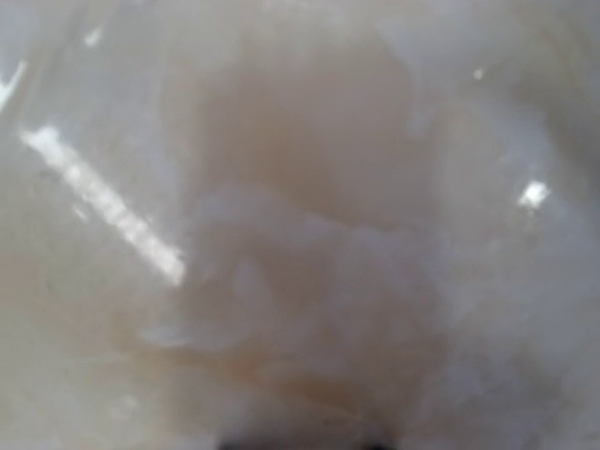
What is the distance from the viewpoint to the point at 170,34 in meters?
0.068

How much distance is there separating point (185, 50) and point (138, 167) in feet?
0.066

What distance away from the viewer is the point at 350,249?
78 millimetres

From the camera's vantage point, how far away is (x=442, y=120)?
0.071 m

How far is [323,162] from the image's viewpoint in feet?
0.242

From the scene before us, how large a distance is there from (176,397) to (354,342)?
0.121 feet

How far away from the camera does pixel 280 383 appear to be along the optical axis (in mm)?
88

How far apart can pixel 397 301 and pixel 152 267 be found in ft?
0.140

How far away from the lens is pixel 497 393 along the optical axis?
3.43 inches

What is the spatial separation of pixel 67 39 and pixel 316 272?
5.5cm

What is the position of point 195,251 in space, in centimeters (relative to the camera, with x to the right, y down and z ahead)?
(-1.7, 0.4, 7.9)

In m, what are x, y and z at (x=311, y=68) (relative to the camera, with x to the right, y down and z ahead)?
(0.002, -0.023, 0.069)

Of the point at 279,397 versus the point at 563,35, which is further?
the point at 279,397

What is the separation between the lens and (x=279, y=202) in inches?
2.99

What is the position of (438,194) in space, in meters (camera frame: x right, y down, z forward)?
(0.023, -0.005, 0.075)

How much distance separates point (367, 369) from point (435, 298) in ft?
0.061

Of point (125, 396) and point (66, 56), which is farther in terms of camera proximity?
point (125, 396)

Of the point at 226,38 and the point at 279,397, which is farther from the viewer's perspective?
the point at 279,397

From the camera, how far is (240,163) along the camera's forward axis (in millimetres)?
74

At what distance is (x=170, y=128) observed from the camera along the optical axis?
0.073 m

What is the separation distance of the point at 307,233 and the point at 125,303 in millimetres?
35
